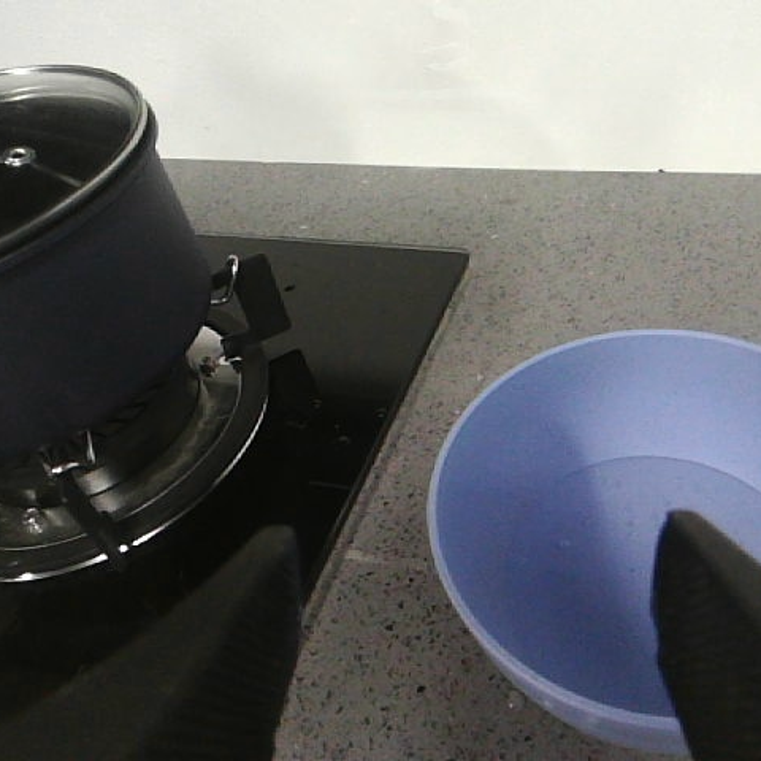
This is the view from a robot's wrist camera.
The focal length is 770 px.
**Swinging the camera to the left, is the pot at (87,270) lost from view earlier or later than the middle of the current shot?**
later

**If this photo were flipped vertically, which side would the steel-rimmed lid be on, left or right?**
left

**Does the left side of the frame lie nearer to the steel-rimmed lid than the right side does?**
yes

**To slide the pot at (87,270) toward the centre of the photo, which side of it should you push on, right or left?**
left

